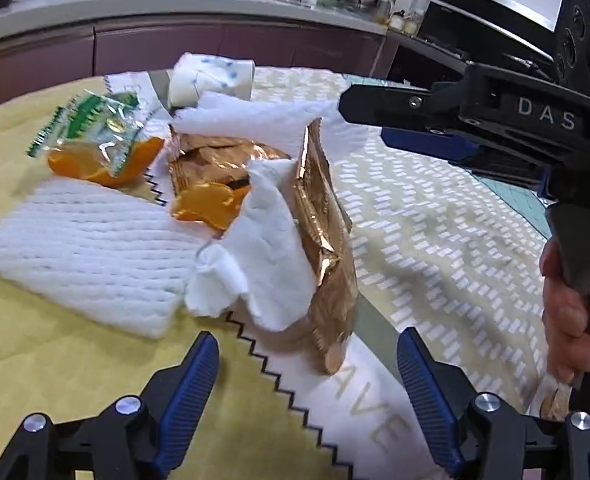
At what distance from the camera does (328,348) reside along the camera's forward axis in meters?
0.136

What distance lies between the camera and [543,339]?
18.8 cm

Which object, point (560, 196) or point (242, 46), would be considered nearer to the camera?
point (560, 196)

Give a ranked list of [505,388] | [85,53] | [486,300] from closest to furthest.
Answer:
[505,388] → [486,300] → [85,53]

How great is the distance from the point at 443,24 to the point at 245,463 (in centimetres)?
220.2

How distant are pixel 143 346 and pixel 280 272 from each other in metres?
0.064

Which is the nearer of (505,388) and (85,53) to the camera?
(505,388)

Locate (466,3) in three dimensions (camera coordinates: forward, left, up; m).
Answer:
(1.481, -0.979, 1.383)

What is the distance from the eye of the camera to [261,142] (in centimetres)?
18.2

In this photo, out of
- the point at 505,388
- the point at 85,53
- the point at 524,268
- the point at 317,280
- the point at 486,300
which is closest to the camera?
the point at 317,280

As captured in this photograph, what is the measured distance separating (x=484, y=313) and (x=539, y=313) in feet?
0.216

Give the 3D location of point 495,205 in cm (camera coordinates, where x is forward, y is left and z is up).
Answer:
(32.5, -21.4, 3.8)

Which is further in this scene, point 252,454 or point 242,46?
point 242,46

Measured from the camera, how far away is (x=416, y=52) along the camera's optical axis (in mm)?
1415

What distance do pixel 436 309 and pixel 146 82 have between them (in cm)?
34.0

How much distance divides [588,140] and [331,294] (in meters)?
0.107

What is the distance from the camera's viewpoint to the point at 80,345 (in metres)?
0.116

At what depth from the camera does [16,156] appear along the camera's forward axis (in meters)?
0.188

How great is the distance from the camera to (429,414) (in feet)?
0.264

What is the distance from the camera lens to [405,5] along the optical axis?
1.661 meters

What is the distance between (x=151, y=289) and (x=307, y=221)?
6.9 centimetres

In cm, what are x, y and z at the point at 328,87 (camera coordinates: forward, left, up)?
(42.7, -4.3, 20.2)

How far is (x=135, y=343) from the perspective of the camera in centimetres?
12.5
